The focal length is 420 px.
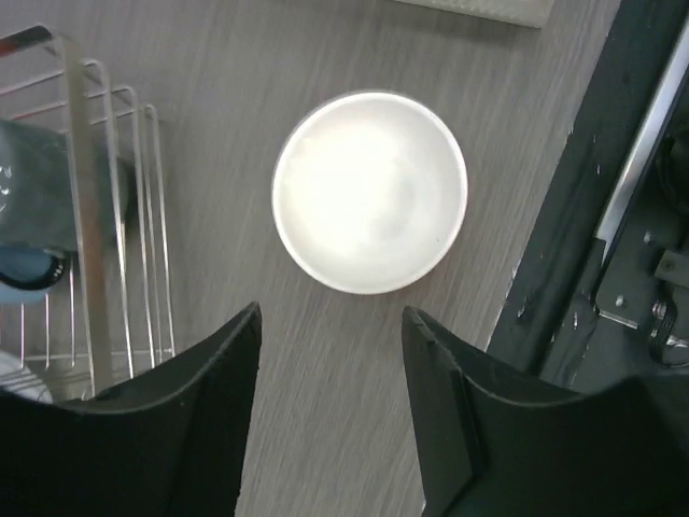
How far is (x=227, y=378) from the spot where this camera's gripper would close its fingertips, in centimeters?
5.6

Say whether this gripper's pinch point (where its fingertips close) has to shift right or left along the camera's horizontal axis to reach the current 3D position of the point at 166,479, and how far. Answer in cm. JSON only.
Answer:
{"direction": "left", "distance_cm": 2.4}

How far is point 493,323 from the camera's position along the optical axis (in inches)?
10.90

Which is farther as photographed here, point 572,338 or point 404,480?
point 404,480

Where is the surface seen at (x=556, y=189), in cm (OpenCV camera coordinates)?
(13.4, -4.6, 26.8)

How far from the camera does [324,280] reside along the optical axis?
0.831ft

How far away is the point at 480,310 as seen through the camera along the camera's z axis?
0.915 feet

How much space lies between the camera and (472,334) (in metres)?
0.281

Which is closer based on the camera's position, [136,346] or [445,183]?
[445,183]

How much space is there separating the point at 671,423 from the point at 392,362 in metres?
0.269

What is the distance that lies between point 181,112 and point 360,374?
0.837 feet

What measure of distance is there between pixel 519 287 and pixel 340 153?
5.64 inches

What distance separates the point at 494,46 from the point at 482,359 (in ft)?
0.820

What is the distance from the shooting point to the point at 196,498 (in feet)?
0.256

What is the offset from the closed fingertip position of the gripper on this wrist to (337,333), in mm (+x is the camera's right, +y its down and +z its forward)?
(-3, 35, 161)

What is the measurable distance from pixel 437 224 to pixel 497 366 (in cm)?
15.1

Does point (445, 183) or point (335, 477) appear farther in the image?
point (335, 477)

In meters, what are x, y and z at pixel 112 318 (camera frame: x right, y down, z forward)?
(-0.210, 0.052, 0.378)

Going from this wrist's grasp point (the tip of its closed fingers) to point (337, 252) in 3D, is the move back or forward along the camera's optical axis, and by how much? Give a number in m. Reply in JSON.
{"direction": "forward", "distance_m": 0.108}

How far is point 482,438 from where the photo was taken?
0.070 meters

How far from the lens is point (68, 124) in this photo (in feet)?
0.782

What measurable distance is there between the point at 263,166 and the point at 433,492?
271 millimetres

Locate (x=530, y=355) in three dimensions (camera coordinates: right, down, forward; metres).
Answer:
(0.121, 0.062, 0.276)

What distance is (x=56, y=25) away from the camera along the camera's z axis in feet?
1.272

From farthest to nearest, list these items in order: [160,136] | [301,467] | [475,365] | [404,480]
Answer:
[160,136] → [301,467] → [404,480] → [475,365]

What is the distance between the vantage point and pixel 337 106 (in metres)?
0.250

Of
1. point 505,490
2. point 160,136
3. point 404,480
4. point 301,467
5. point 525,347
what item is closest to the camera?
point 505,490
